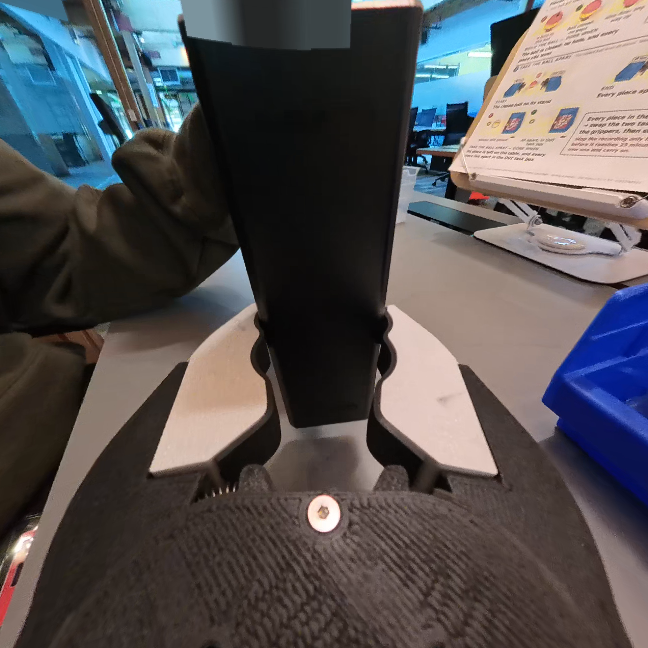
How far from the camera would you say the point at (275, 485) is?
That's 6.6 inches.
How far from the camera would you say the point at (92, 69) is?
That's 192.1 inches.
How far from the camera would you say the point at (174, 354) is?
That's 10.6 inches.
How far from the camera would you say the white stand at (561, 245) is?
That's 16.6 inches.
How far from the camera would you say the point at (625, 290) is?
That's 5.5 inches.
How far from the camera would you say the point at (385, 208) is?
That's 3.1 inches.
